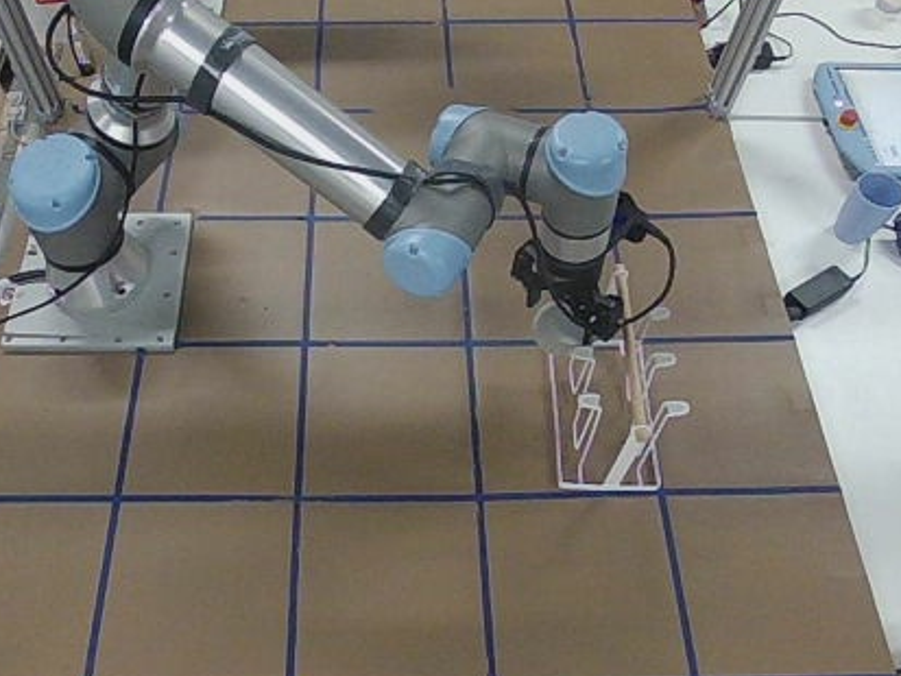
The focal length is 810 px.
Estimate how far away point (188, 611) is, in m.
0.992
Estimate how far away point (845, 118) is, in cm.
145.2
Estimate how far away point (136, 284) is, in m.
1.191
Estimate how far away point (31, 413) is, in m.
1.123
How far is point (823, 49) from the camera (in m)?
1.612
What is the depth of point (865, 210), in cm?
129.4
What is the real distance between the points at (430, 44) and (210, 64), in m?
0.909
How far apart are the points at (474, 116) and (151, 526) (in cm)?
64.5
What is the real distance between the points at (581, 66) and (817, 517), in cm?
88.8
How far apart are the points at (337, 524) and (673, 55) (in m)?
1.085
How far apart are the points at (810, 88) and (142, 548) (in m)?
1.464
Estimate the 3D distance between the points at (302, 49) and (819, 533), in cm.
117.7
